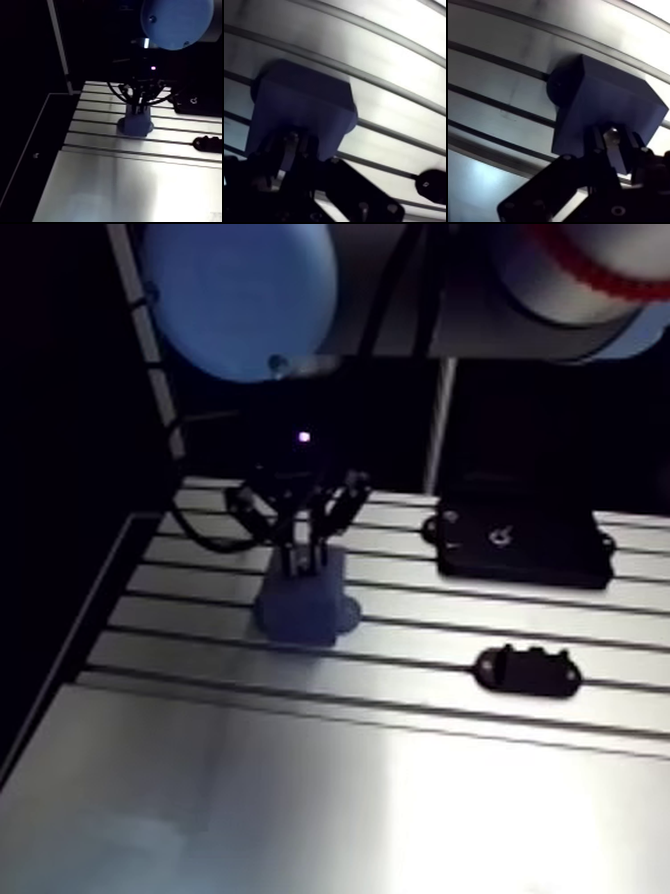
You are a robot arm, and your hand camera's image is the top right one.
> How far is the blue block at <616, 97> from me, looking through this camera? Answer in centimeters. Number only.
16
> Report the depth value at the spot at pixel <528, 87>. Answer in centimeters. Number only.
24
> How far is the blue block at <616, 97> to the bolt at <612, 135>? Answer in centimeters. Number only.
3
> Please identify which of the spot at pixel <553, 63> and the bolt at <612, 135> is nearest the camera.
bolt at <612, 135>
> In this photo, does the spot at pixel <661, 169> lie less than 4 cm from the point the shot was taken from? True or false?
false
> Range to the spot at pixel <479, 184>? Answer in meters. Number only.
0.30
